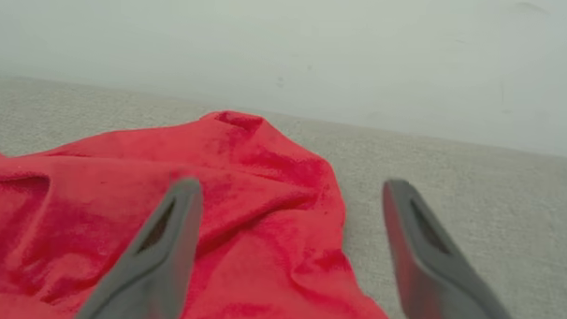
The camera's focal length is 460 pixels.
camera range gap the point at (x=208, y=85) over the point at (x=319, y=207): 36.6 centimetres
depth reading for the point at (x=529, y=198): 32.7 centimetres
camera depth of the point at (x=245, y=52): 60.4 centimetres
